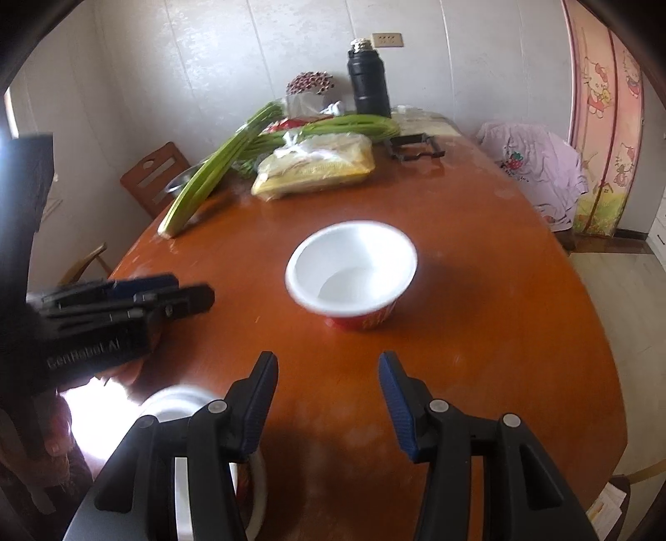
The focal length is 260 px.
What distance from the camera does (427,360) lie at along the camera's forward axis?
19.5 centimetres

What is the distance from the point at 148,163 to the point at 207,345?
1245mm

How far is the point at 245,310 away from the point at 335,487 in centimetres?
20.0

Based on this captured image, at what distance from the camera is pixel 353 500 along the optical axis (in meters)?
0.133

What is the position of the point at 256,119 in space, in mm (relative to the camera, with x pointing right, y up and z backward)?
(-172, 402, -482)

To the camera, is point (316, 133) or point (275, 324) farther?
point (316, 133)

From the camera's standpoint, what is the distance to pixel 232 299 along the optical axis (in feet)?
0.942

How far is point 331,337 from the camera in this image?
22.8 cm

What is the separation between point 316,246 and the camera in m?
0.242

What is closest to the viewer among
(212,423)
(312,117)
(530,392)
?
(212,423)

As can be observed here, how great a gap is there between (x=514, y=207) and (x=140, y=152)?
1720mm

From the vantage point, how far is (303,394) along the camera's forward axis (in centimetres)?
19.6

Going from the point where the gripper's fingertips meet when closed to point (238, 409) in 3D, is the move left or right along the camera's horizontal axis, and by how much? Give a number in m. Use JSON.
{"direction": "left", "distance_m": 0.032}

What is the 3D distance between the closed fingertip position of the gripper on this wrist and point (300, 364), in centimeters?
9.5

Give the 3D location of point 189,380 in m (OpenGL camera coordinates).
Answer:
(-0.144, -0.091, -0.222)

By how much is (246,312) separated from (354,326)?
0.401ft

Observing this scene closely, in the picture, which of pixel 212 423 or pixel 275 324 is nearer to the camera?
pixel 212 423

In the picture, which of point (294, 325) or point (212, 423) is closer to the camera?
point (212, 423)

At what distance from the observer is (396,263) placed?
0.734 ft

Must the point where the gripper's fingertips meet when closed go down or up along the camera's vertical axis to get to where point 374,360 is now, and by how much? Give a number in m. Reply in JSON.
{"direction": "down", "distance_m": 0.021}

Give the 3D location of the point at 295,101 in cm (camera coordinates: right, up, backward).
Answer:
(-9.2, 50.4, -53.7)

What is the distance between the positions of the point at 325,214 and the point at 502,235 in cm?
25.2

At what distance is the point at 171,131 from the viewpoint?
96.9 cm

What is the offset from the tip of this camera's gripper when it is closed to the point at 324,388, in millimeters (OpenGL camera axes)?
(-5, -43, -68)

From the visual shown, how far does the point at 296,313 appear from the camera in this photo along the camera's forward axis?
0.836 ft

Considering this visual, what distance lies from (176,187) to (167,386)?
0.538 meters

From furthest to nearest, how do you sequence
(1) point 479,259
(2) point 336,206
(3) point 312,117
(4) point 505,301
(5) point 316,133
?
(3) point 312,117 > (5) point 316,133 > (2) point 336,206 > (1) point 479,259 > (4) point 505,301
